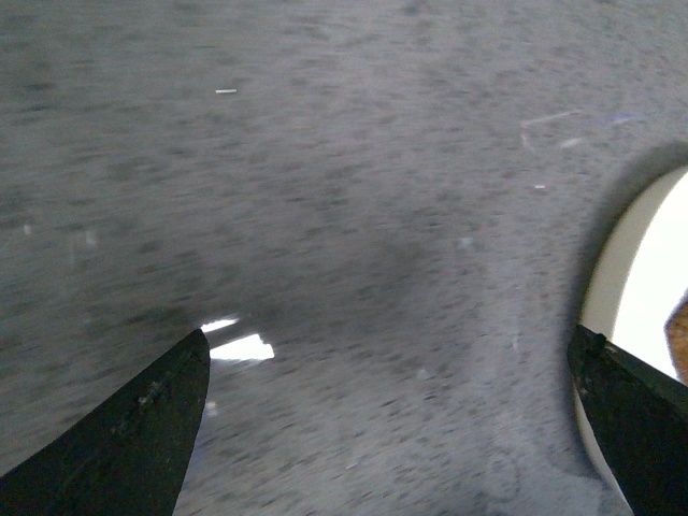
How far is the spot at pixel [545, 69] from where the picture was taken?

16.8 cm.

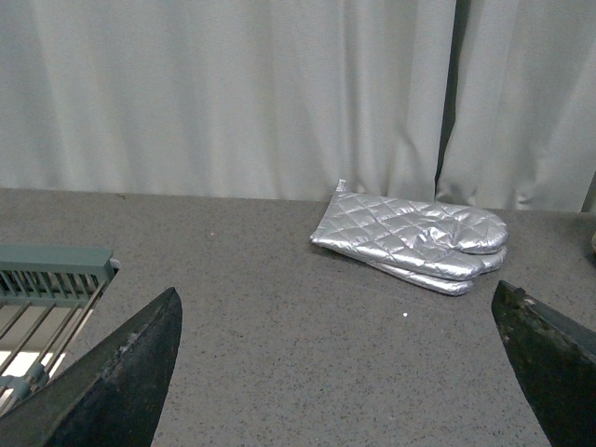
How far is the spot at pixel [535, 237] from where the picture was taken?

58.1 cm.

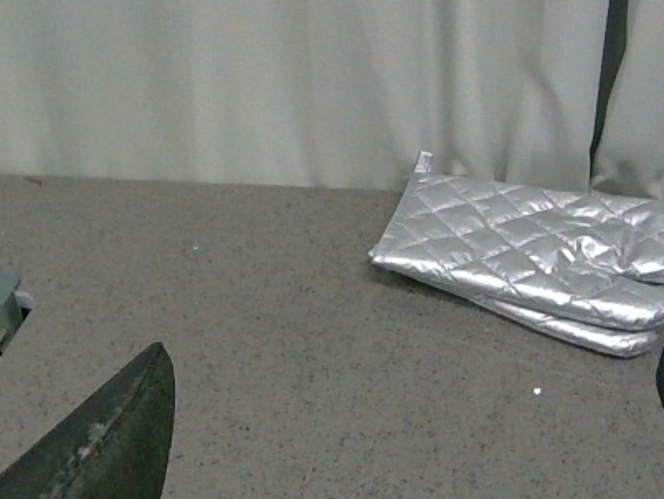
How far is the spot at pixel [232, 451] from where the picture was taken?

39.7 cm.

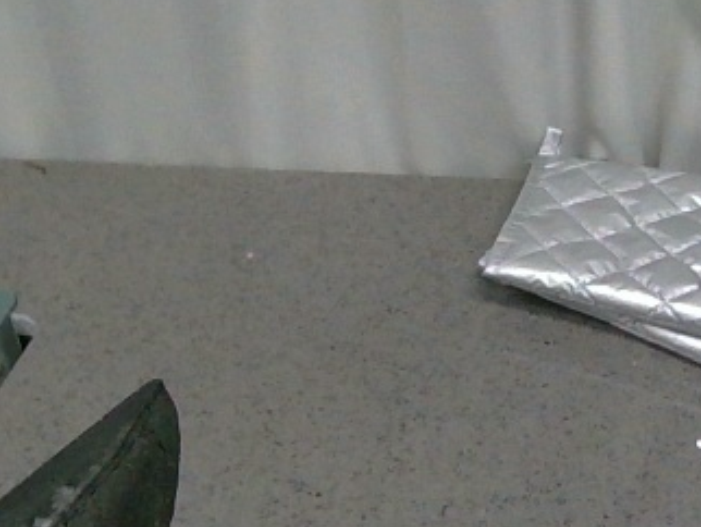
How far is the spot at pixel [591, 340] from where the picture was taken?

49.3 cm.

